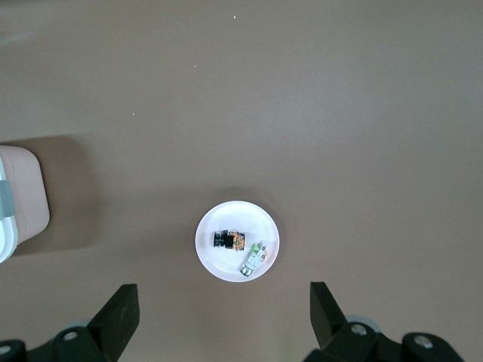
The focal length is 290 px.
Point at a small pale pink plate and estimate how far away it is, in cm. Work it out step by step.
Pixel: (219, 264)
Opposite edges: (195, 241), (279, 241)
Apparent size = 279 - 195 = 84 px
Physical size ~ 18.6 cm
Distance from the camera = focal length * physical size / apparent size = 290 * 18.6 / 84 = 64.2 cm
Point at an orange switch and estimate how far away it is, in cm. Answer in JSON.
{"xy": [228, 240], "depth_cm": 63.4}
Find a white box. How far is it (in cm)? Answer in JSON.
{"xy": [19, 204], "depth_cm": 55.0}
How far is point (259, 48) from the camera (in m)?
0.606
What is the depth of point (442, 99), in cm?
61.0
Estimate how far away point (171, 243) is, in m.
0.661
